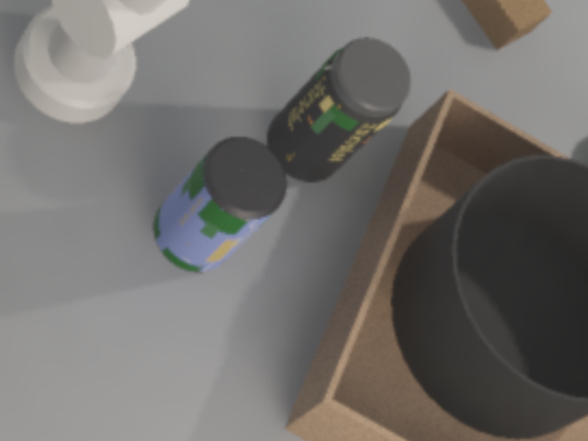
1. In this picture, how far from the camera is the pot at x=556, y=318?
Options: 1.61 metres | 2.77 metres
1.61 metres
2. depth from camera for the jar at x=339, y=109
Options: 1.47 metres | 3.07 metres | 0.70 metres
1.47 metres
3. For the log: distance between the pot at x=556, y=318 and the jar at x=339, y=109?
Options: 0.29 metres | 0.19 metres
0.29 metres
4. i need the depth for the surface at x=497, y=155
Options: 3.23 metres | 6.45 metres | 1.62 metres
1.62 metres
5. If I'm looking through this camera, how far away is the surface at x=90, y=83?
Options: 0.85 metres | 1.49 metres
1.49 metres
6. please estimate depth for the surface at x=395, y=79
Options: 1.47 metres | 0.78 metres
1.47 metres
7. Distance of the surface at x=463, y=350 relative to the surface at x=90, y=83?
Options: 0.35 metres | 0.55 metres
0.35 metres
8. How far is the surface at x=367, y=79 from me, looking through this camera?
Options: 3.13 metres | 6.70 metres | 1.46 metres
1.46 metres
